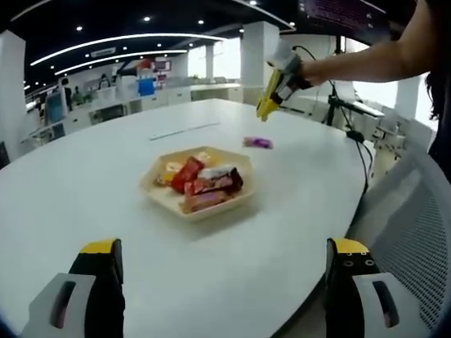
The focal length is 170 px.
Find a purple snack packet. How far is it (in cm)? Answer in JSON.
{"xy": [257, 142], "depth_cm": 48.0}
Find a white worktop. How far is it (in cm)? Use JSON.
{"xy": [78, 204], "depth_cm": 25.0}
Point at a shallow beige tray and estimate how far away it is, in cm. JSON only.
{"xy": [198, 182], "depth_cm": 28.7}
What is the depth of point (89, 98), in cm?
377.2
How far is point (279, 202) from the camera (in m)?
0.280
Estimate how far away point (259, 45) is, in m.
3.532
